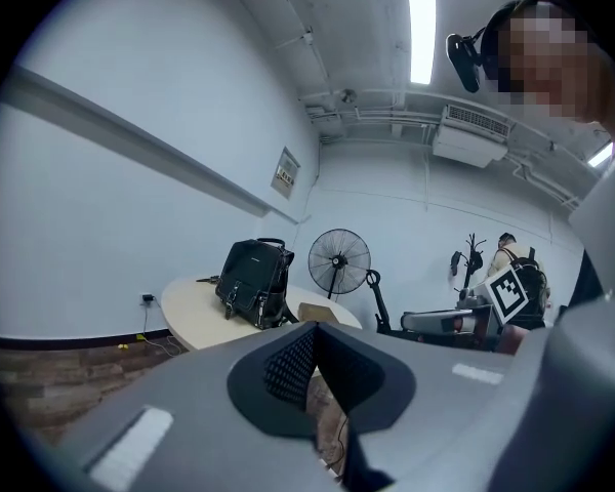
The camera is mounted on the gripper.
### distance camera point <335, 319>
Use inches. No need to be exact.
25 inches.

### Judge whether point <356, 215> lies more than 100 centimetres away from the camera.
Yes.

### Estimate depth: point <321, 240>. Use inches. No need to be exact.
75 inches.

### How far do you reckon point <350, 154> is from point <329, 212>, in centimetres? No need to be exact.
110 centimetres.

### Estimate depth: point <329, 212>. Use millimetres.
2314 millimetres.

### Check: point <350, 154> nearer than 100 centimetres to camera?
No.

